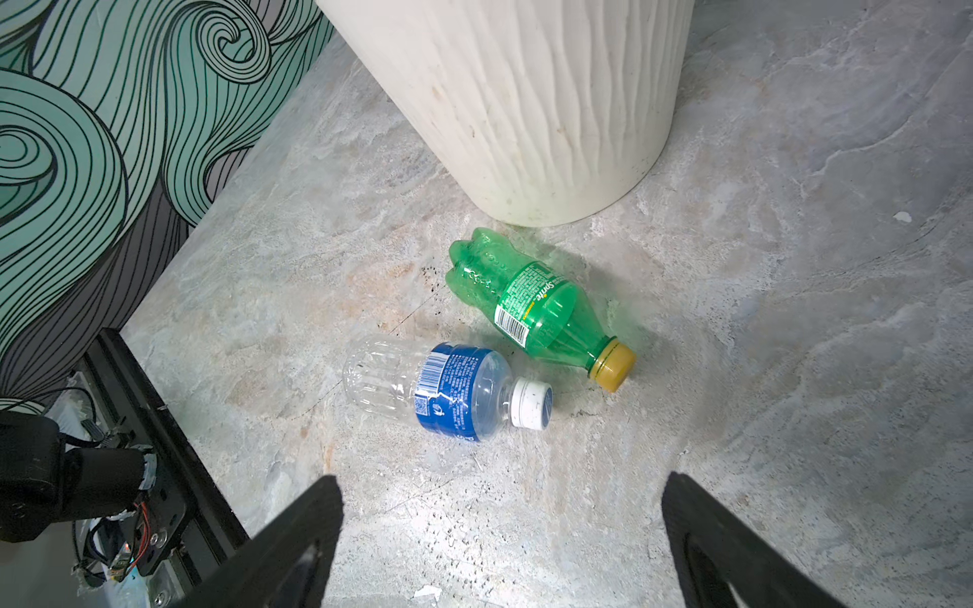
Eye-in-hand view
Q1. Determine whether the gripper fingers lie to the left or right of the green bottle in image coordinates.
A1. Left.

Q2. From the camera's view, is the gripper positioned to the right of the yellow cap located at <613, 366>?
A2. No.

Q3. Picture the gripper moving 20 cm forward the way it points: would its fingertips end up short of the yellow cap located at <613, 366>?
A3. No.

